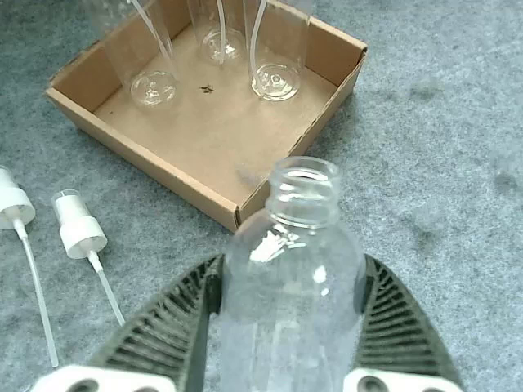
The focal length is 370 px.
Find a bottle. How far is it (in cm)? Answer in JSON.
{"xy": [295, 267], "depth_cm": 10.6}
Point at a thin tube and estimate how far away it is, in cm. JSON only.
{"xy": [51, 349], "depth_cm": 20.8}
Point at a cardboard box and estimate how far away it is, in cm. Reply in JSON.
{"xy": [211, 149], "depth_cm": 26.1}
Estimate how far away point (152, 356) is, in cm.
8.1
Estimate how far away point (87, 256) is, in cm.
23.1
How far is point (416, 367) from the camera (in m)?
0.080
